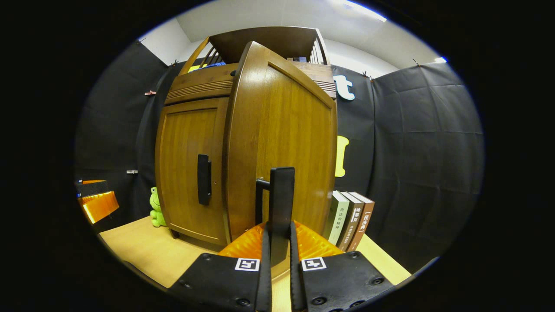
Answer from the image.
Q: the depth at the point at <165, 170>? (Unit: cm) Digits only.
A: 34.3
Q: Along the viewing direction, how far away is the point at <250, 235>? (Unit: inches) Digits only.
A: 4.1
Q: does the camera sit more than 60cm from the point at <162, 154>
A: no
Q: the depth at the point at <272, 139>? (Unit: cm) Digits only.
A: 17.3
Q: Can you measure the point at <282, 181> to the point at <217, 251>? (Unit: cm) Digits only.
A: 54.5
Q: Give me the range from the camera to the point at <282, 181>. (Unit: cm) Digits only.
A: 11.7
